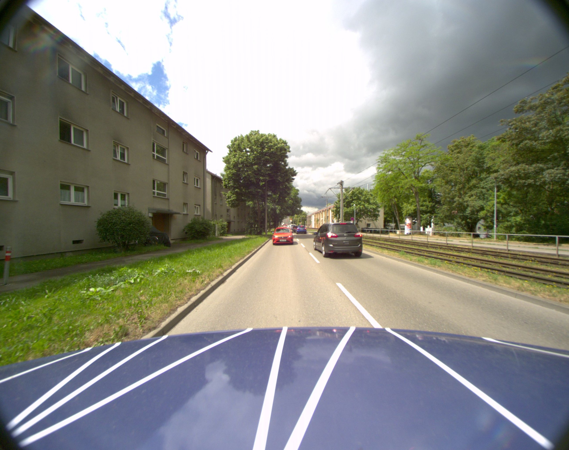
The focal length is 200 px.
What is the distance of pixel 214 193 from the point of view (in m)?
31.0

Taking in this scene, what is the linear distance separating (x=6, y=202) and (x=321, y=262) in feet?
39.6

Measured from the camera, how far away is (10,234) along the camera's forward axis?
7.25 metres

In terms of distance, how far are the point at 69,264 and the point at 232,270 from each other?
20.0 ft

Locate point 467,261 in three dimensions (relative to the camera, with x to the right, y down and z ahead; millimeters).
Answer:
(8252, 1553, 9060)

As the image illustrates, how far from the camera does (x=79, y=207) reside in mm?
9579

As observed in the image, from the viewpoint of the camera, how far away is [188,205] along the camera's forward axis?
18314 millimetres

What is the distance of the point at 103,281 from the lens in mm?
5214

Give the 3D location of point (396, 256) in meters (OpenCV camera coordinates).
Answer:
(5.32, 1.42, 9.60)

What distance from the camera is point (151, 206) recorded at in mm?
13881

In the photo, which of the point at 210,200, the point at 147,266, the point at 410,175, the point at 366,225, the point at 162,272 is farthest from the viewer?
the point at 366,225

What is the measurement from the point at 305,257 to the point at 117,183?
11383 millimetres

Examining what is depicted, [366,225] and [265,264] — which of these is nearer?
[265,264]

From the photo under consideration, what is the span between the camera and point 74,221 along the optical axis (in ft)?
30.3

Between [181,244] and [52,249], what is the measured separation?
25.1 ft

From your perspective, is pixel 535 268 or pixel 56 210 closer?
pixel 535 268

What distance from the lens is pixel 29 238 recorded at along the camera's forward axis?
7741 mm

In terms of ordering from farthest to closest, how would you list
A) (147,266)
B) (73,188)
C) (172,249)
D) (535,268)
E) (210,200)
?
(210,200)
(172,249)
(73,188)
(535,268)
(147,266)

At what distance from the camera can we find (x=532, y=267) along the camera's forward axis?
25.8ft

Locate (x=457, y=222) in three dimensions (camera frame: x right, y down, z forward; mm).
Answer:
(22689, -627, 26392)

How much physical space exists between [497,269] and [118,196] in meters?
18.6

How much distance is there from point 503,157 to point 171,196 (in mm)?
29840

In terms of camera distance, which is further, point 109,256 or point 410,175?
point 410,175
